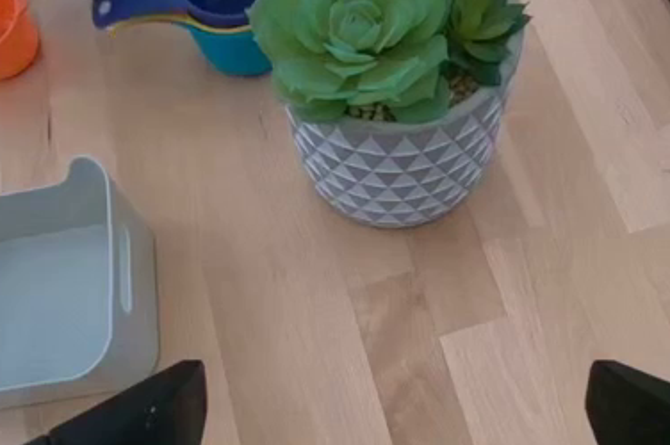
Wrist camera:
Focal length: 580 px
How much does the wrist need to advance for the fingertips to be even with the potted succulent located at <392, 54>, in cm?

Approx. 18.9 cm.

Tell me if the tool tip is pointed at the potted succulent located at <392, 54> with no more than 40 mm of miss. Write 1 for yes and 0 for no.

0

